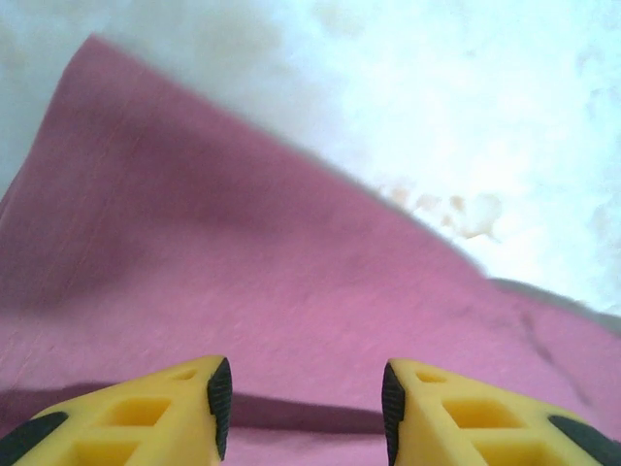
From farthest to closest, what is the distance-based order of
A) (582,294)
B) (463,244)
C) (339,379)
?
(582,294), (463,244), (339,379)

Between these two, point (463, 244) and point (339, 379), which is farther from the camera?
point (463, 244)

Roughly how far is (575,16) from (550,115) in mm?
54

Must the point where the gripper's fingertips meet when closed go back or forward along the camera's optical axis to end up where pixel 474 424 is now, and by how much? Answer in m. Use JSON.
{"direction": "back", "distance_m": 0.022}

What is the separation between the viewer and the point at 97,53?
11.5cm

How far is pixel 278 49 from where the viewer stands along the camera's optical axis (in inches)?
5.45

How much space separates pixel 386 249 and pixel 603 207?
6.61 inches

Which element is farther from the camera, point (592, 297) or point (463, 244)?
point (592, 297)

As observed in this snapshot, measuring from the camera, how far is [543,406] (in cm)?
6.7

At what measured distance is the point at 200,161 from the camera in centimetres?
13.2

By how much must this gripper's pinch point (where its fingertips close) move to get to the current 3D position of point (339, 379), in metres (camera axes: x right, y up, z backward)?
(0.015, -0.029, -0.074)

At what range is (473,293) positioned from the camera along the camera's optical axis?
0.644 ft

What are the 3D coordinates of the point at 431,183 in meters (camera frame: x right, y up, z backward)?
(0.059, 0.025, -0.177)

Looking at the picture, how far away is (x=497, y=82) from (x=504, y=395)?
0.166 metres

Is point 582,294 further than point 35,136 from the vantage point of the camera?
Yes

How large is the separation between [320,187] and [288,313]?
52mm

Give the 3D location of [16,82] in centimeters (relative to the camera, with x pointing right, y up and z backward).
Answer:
(-8.2, 4.4, -10.8)

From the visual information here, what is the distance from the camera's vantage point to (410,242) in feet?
0.578

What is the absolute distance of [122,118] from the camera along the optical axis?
12.0 cm

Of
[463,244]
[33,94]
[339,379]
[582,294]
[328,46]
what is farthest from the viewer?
[582,294]

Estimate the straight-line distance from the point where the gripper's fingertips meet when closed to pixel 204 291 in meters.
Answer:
0.060

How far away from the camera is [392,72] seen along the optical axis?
160 millimetres

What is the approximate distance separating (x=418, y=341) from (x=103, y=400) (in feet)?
0.495

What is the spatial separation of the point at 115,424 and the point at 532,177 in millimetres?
220

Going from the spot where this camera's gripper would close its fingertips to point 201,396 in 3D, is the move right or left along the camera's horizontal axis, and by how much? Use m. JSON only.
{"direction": "left", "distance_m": 0.020}

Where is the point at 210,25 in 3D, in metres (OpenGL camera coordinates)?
(-0.032, 0.071, -0.128)

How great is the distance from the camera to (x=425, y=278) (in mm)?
182
